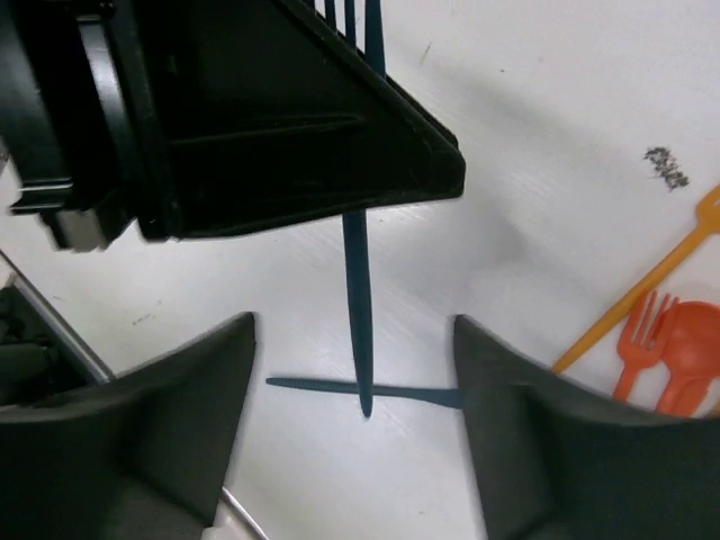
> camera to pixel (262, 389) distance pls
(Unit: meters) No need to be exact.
0.36 meters
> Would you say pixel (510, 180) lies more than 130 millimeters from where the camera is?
yep
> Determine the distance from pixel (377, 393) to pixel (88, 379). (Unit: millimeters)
288 millimeters
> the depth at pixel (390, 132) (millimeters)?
117 millimeters
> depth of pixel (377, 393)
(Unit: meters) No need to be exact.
0.32 meters
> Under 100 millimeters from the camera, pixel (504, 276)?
nope
